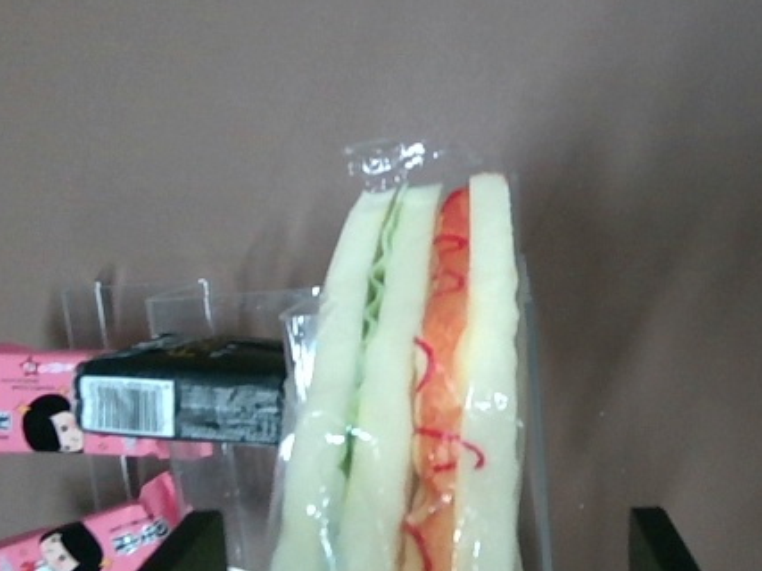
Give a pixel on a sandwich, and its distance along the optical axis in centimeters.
<432, 511>, 14.1 cm

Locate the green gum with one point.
I can't see the green gum here.

